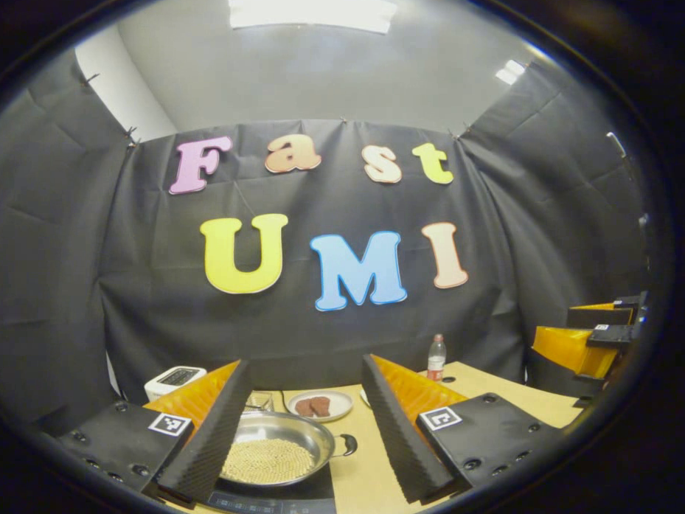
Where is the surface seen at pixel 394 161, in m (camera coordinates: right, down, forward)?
(0.292, -0.565, 1.134)

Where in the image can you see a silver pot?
[277, 447]

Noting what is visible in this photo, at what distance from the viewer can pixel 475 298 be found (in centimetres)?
97.6

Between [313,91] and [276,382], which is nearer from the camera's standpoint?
[276,382]

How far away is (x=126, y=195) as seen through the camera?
2.463 ft

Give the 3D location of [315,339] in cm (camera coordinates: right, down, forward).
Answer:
(-9.1, 35.7, 84.4)

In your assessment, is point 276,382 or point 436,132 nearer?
point 276,382

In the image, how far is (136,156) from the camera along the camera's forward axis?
2.687ft

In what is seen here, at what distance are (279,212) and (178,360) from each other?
2.722 feet

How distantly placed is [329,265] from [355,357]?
42.6cm

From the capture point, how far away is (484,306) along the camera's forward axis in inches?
37.72

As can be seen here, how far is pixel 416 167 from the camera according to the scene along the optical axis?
1.162 meters

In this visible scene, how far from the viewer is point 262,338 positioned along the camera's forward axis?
31.47 inches

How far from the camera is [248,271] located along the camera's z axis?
0.849 meters

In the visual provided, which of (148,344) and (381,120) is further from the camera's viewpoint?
(381,120)

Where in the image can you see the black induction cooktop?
(298, 497)

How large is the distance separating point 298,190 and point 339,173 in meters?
0.221

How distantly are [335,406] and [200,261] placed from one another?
79.6 cm

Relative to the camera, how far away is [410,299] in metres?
0.946
